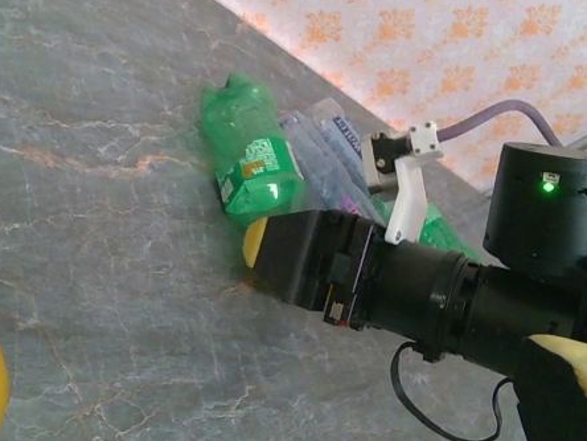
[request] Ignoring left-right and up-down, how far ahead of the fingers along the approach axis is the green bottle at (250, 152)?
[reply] 270 mm
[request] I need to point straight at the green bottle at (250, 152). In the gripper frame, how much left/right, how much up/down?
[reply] 5 mm left, 76 mm down
